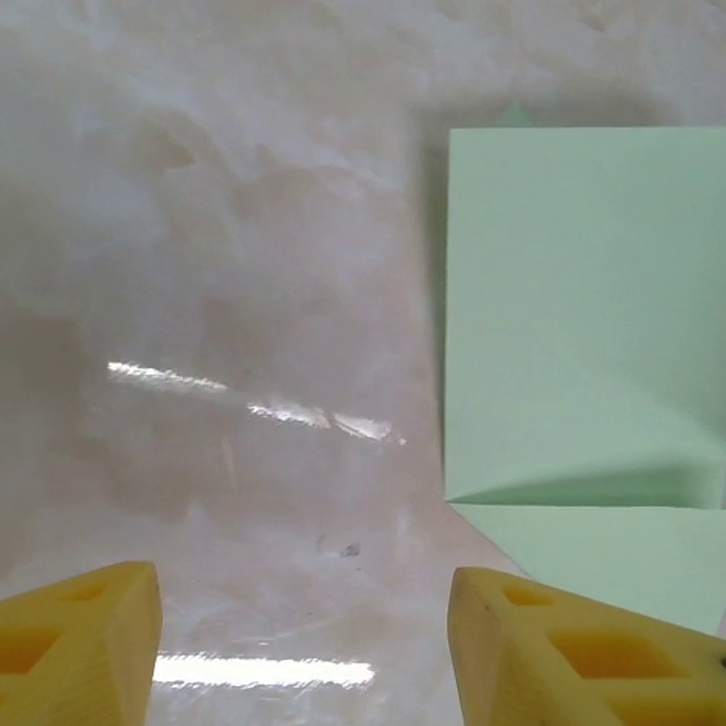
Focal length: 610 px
The lateral move that lines the hand up with the paper seen at (603, 244) is 9.0 centimetres to the right.
Depth-wise, along the approach, the paper seen at (603, 244) lies in front of the fingers by 11.1 centimetres.
In the gripper frame, the paper seen at (603, 244)'s up/down displacement from the approach line is 2.7 centimetres up.
